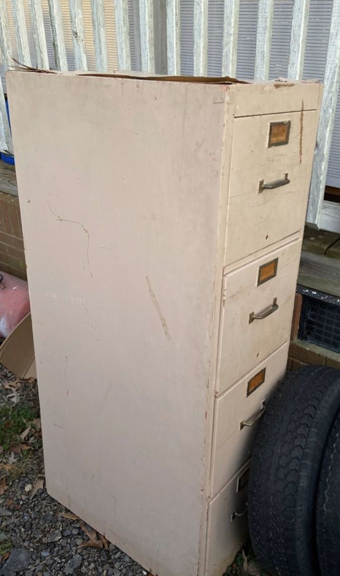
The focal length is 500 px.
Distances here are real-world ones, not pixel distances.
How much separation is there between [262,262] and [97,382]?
0.79 meters

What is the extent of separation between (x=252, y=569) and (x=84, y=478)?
0.81 m

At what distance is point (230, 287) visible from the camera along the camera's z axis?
4.88 ft

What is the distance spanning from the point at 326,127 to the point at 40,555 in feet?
7.41

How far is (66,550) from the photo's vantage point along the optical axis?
2176mm

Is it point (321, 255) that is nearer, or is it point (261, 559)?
point (261, 559)

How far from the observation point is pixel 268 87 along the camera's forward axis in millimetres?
1336

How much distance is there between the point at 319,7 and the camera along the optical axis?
226 centimetres

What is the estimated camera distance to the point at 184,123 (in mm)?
1317

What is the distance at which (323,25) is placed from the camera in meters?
2.26

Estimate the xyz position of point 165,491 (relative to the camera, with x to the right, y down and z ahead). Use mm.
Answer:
(-16, 755, 1842)

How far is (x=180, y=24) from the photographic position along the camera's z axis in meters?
2.56

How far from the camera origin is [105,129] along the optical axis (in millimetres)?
1497

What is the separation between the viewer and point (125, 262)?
5.35 feet

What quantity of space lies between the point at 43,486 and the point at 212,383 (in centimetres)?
139

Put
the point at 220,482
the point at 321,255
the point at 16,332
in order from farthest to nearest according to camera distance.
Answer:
the point at 16,332, the point at 321,255, the point at 220,482

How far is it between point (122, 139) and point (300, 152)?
569 mm

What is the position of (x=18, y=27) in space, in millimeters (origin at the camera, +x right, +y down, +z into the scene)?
(-987, -1698, 3236)

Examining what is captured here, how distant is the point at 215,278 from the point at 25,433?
1884 mm

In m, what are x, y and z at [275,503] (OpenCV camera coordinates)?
(0.36, 0.73, 1.69)

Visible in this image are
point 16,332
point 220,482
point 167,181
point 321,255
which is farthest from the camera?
point 16,332

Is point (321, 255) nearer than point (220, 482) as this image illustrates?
No

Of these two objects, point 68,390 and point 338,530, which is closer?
point 338,530
